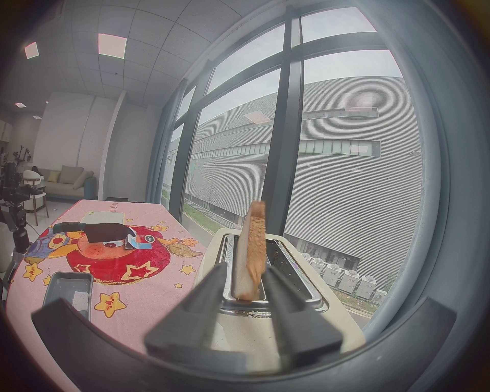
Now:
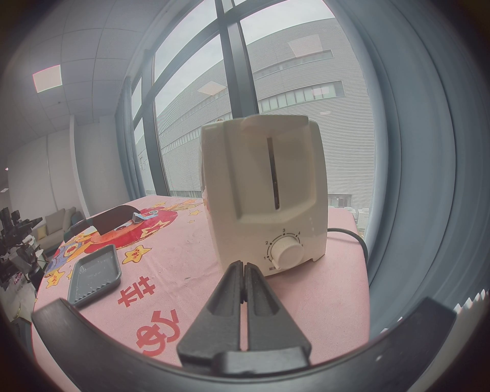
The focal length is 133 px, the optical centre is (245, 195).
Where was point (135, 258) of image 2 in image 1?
[107, 310]
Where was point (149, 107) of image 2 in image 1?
[194, 115]
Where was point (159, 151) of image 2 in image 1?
[189, 155]
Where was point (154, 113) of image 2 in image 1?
[197, 122]
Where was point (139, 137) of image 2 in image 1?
[175, 137]
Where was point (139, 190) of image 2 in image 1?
[156, 186]
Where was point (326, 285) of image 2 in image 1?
out of view
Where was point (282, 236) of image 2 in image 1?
out of view
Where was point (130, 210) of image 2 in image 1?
[125, 230]
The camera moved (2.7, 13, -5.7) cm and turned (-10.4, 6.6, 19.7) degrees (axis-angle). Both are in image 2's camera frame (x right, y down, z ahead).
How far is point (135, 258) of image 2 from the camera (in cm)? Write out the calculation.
Same point in image 1: (107, 310)
Lens distortion: too large to triangulate
Depth ~ 18.2 cm
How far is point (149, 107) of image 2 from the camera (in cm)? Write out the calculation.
Same point in image 1: (194, 115)
Lens distortion: too large to triangulate
Depth ~ 131.6 cm
